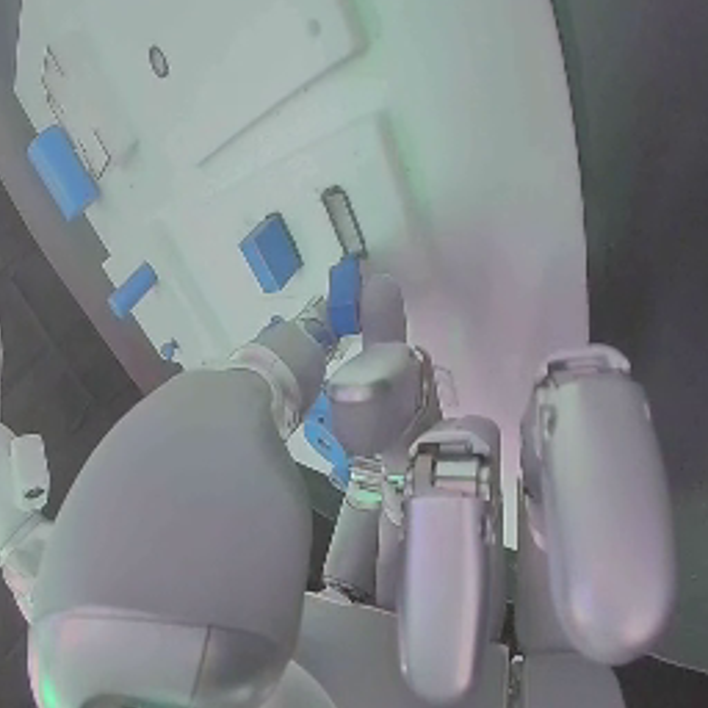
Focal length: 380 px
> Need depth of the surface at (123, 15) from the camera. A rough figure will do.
12 cm
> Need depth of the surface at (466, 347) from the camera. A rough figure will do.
14 cm
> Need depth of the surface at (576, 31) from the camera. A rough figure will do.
7 cm
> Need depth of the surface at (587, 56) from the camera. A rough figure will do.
7 cm
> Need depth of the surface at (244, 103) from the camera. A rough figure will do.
12 cm
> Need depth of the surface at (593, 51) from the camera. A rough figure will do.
7 cm
